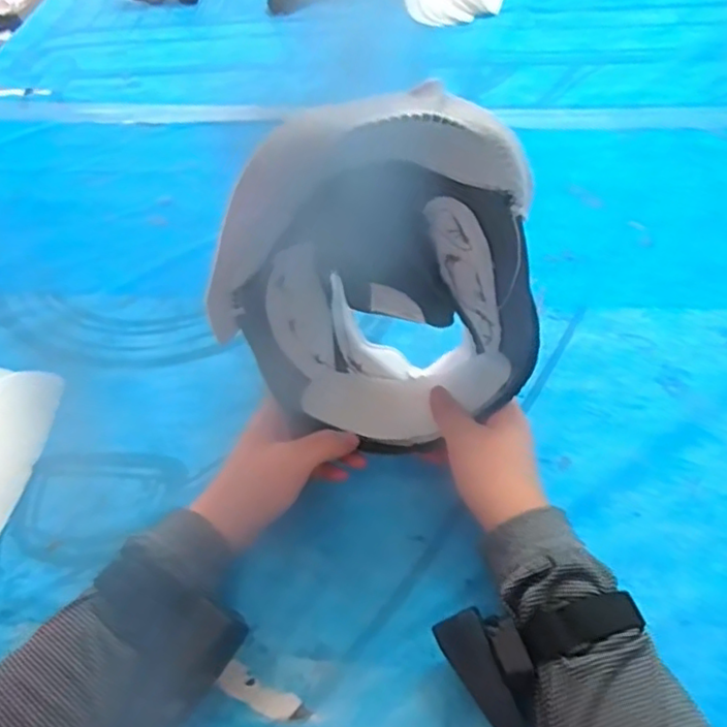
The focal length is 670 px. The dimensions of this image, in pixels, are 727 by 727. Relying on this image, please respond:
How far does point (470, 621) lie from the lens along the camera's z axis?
0.394 m

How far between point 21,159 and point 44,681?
0.652 m

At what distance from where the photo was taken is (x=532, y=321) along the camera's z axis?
426mm

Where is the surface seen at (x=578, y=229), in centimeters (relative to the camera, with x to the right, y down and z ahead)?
(21.3, -13.2, 66.4)

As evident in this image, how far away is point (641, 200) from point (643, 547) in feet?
1.284

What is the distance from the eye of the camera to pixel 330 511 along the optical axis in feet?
1.616

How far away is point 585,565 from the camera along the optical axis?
1.282ft

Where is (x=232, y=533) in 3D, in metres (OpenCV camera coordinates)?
(-0.085, 0.111, 0.437)

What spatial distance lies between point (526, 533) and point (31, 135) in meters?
0.796

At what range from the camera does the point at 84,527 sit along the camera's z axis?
51.6cm

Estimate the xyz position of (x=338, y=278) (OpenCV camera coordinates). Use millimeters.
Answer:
(-20, -66, 522)

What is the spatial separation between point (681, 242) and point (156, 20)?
0.878 metres

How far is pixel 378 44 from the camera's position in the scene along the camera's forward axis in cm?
99.6

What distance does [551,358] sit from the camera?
22.60 inches

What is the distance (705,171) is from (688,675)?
53.8 cm

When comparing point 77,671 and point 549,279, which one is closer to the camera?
point 77,671

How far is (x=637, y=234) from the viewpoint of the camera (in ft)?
2.171

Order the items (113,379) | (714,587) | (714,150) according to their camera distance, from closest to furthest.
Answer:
(714,587), (113,379), (714,150)

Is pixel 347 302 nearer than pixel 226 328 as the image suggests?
No

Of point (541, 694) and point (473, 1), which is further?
point (473, 1)

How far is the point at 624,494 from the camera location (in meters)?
0.495

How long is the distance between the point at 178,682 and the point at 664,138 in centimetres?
74.5

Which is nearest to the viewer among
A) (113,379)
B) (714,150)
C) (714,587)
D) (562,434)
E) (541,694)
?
(541,694)
